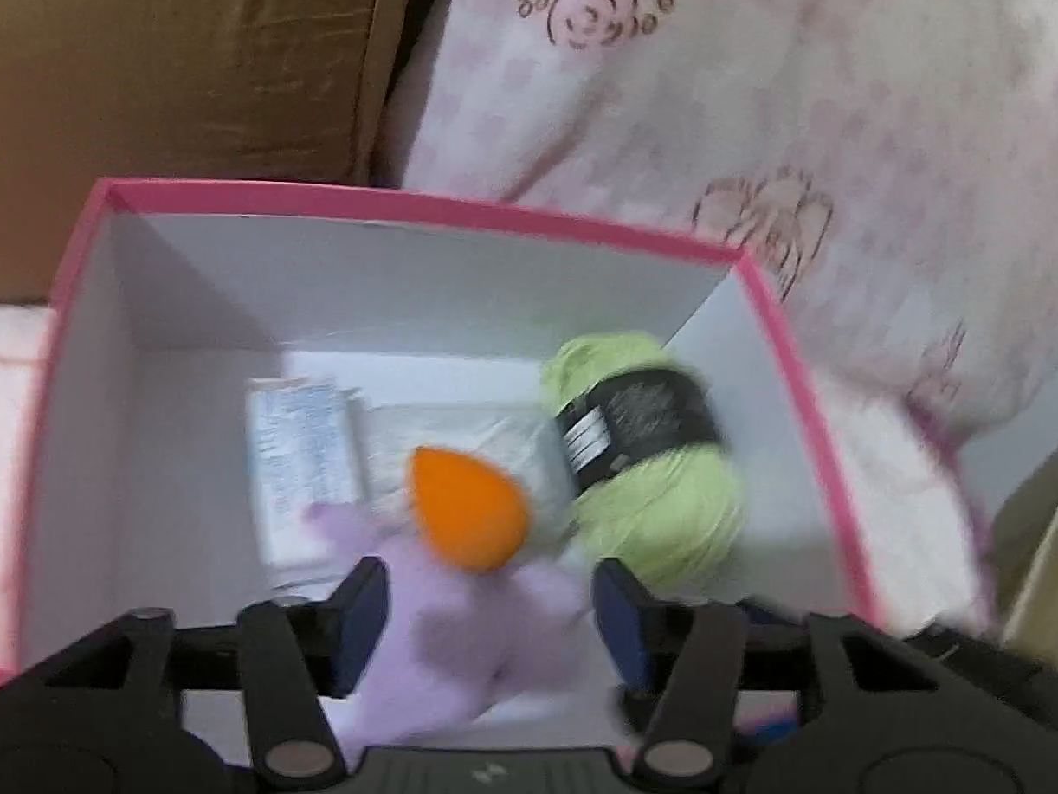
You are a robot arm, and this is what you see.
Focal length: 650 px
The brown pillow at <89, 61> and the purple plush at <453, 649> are 270mm apart.
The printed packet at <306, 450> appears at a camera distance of 268mm.
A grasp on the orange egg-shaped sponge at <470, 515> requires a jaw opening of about 49mm.
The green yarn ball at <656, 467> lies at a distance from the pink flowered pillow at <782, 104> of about 190mm.
